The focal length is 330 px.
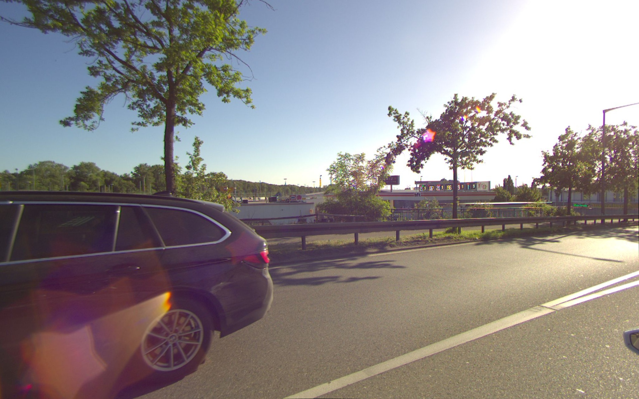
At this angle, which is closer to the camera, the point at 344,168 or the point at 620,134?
the point at 344,168

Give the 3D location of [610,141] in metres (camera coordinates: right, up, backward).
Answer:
(25.36, 5.13, -28.83)

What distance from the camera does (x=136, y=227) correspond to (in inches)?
113

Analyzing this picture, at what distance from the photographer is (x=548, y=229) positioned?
690 inches

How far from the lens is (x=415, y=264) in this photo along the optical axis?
7772 millimetres

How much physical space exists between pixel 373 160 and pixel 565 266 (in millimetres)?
9715

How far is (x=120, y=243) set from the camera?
9.53 feet

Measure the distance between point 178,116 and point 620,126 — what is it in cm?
3778

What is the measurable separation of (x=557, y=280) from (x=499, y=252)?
3.63m

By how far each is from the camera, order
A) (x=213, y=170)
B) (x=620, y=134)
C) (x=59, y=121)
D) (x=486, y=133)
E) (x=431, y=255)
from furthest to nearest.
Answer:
(x=620, y=134) > (x=486, y=133) > (x=213, y=170) > (x=431, y=255) > (x=59, y=121)

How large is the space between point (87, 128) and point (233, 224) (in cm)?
677

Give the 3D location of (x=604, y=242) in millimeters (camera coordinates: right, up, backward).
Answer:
(11560, -1601, -13414)

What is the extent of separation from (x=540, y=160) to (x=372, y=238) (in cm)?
1830

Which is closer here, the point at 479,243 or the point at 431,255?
the point at 431,255

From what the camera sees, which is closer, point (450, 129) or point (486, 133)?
point (450, 129)

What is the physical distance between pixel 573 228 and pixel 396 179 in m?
25.0

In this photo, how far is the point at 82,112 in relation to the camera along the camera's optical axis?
8.05 metres

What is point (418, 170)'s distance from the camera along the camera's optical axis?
1405 cm

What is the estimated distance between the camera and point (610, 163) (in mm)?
28641

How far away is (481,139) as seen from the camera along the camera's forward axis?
1547cm

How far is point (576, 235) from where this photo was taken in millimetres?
15784

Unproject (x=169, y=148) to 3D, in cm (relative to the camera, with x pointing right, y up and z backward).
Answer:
(-347, 117, -747)

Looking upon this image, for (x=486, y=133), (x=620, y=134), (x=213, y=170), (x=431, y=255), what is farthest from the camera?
(x=620, y=134)
